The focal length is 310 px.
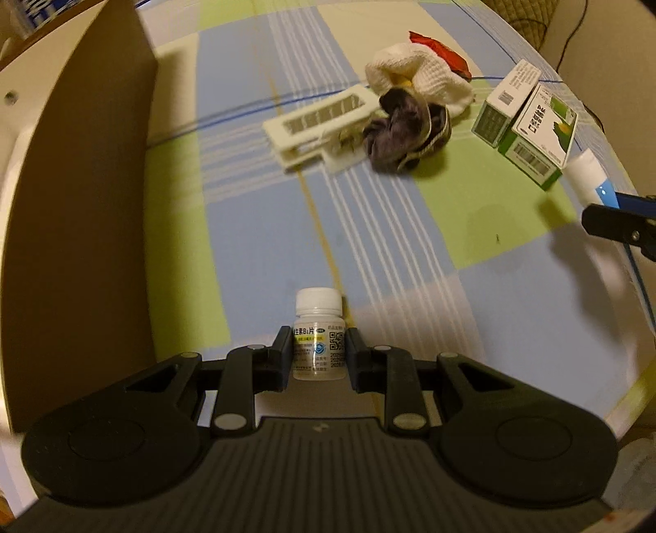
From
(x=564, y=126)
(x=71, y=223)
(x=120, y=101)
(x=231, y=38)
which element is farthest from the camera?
(x=231, y=38)

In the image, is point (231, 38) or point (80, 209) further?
point (231, 38)

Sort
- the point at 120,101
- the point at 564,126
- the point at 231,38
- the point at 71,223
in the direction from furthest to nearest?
the point at 231,38
the point at 564,126
the point at 120,101
the point at 71,223

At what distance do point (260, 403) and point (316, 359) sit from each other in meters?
0.055

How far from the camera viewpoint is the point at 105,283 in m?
0.128

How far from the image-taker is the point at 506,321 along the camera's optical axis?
169 millimetres

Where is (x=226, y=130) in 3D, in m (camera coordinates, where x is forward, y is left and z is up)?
(0.216, 0.074, 0.101)

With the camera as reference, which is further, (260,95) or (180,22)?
(180,22)

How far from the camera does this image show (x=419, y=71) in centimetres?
18.5

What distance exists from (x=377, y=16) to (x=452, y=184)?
0.803ft

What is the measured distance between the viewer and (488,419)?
0.182 ft

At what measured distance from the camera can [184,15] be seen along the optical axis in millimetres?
281

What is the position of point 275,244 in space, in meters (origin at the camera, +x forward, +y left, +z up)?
(0.187, 0.028, 0.010)

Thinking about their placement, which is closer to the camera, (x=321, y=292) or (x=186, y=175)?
(x=321, y=292)

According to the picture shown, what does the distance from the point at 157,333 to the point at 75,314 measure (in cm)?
7.5

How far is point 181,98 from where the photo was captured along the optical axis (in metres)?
0.228

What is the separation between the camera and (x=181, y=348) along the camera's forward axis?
0.165m

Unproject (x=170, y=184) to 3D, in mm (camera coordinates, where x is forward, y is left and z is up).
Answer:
(201, 111, 55)

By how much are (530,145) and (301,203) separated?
0.596 ft

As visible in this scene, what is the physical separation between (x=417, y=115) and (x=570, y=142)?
0.524 ft

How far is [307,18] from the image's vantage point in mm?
267

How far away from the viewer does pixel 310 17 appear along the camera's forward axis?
268mm
